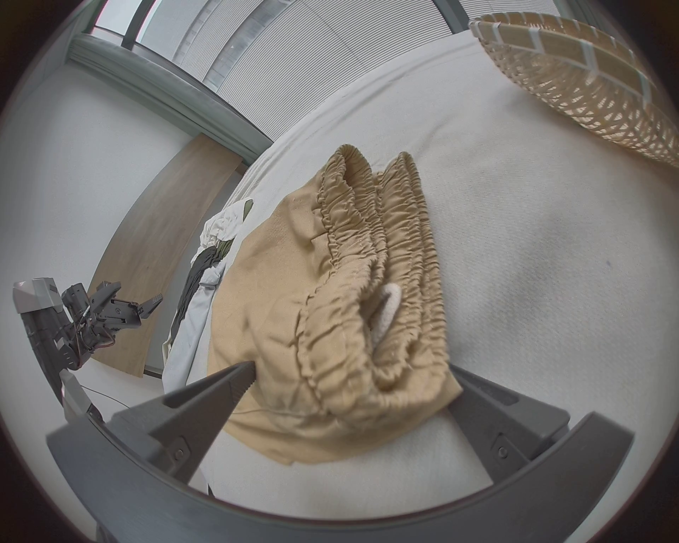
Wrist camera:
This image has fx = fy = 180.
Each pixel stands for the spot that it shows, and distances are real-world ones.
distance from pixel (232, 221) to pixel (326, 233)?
48 cm
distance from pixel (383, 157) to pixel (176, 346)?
61 cm
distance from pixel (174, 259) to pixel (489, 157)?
117 cm
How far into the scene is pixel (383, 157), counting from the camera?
17 cm
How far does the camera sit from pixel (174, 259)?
75 cm
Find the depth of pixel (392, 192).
10 cm
